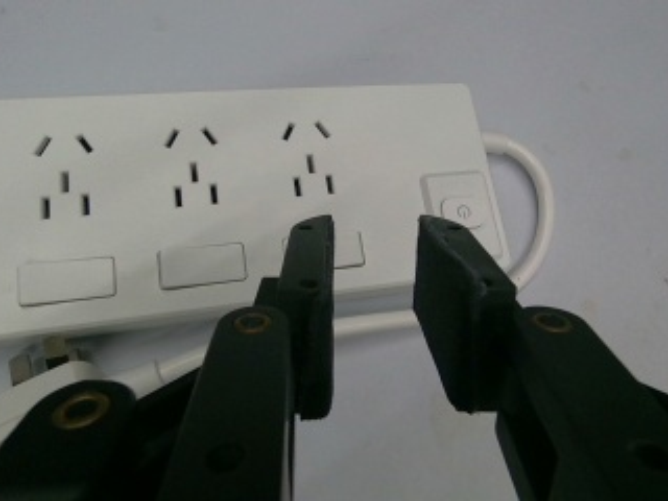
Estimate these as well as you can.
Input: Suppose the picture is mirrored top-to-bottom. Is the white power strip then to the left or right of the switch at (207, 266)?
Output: left
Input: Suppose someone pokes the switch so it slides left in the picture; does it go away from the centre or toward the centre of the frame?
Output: away from the centre
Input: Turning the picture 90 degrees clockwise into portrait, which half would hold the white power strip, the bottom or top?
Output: top
